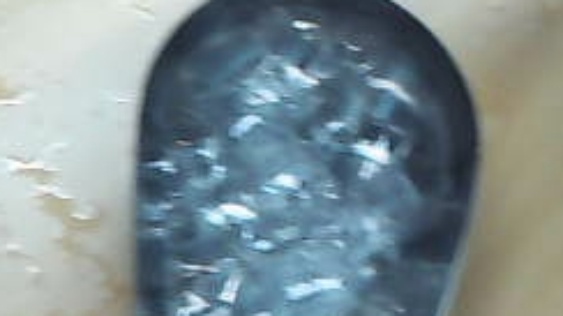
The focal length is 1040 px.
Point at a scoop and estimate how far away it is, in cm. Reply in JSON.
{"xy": [308, 169], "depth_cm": 37.2}
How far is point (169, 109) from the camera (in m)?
0.372
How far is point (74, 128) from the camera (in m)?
0.398
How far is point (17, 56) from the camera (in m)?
0.414
